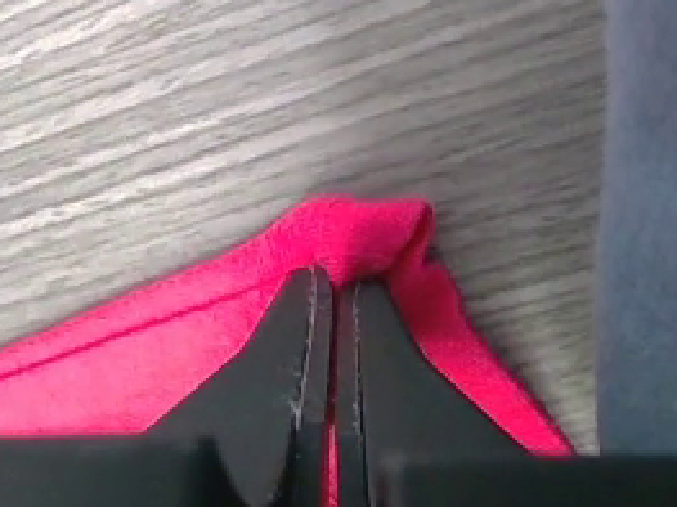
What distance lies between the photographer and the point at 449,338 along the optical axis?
0.486 ft

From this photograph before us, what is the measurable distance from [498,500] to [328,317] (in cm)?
9.0

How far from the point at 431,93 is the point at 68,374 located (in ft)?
0.251

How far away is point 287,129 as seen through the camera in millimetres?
151

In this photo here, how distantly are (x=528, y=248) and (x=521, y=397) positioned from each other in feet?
0.072

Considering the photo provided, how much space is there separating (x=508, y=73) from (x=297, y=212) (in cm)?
3.7

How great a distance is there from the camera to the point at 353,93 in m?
0.147

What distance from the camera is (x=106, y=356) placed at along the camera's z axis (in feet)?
0.545

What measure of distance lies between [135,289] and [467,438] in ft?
0.295

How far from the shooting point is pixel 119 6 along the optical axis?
0.154 meters

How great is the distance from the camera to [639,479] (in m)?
0.035

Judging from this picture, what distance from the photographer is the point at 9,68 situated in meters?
0.161

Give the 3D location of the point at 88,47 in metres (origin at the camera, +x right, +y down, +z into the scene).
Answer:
(-0.039, -0.032, 0.156)

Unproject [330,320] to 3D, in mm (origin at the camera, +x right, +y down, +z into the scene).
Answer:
(-1, 8, 124)

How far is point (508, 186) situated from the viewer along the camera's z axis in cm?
14.4

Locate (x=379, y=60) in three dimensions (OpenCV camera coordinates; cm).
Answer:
(0.6, -2.8, 14.4)

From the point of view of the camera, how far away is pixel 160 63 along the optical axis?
15.4 centimetres
